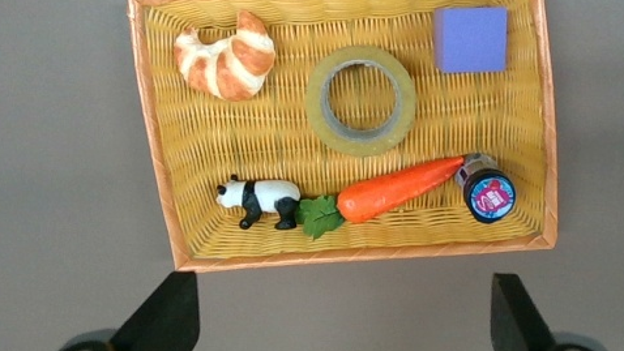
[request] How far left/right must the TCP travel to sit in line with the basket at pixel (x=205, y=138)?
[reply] Probably 7.0 in left.
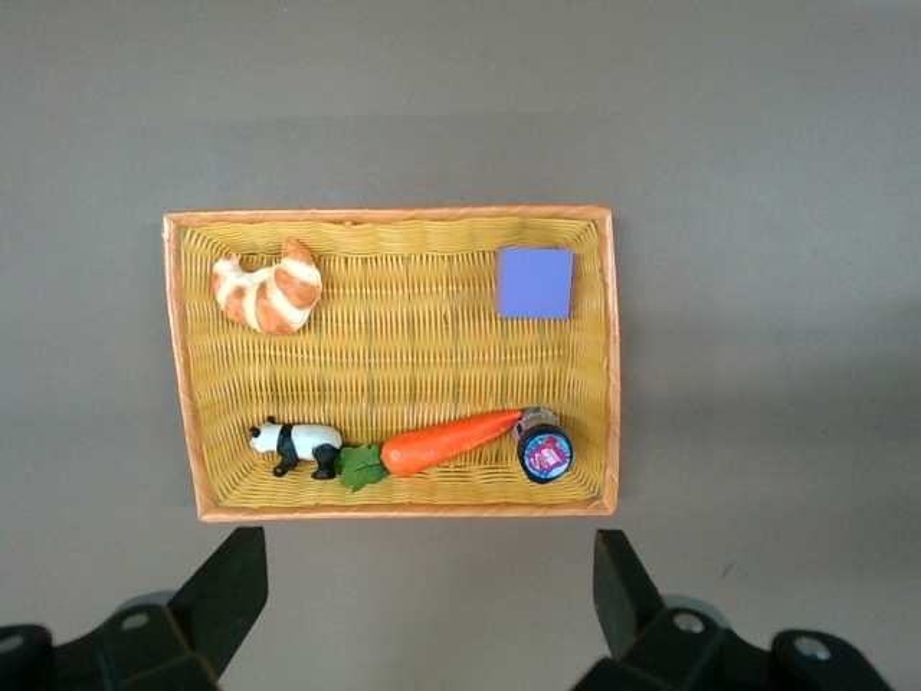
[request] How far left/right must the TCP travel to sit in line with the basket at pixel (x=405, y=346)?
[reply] Probably 2.0 in left.
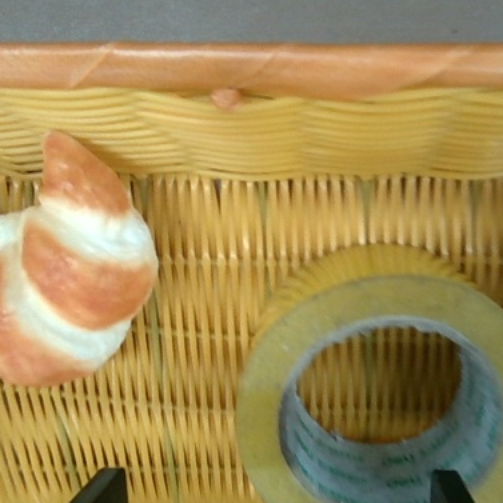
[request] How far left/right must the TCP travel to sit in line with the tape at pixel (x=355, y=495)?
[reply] Probably 1.1 in right.
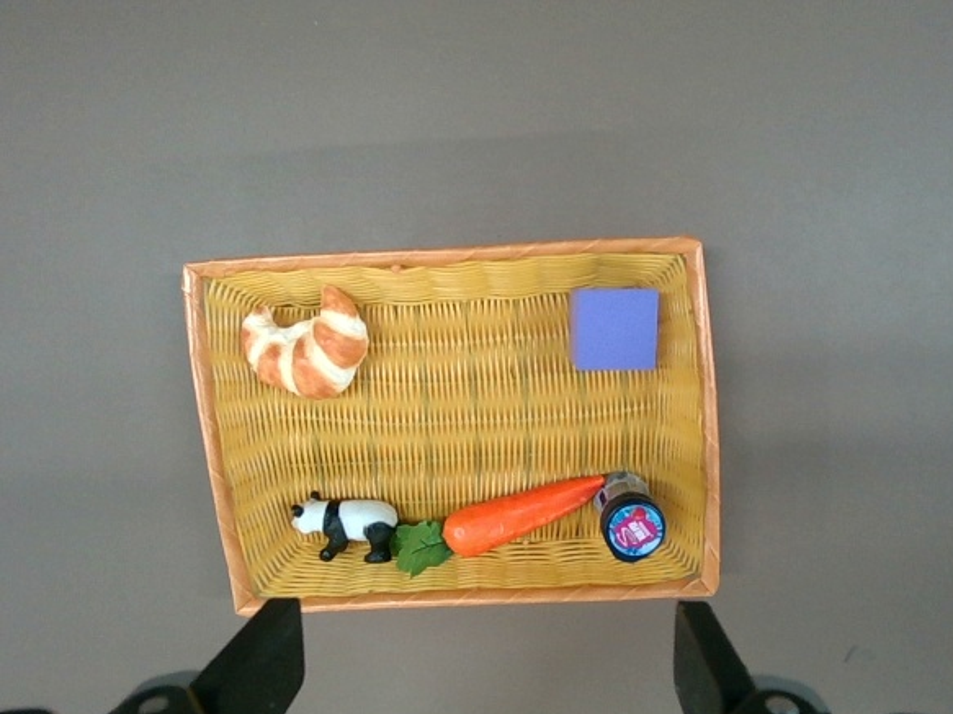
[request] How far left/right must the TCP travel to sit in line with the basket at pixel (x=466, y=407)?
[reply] Probably 1.7 in left.
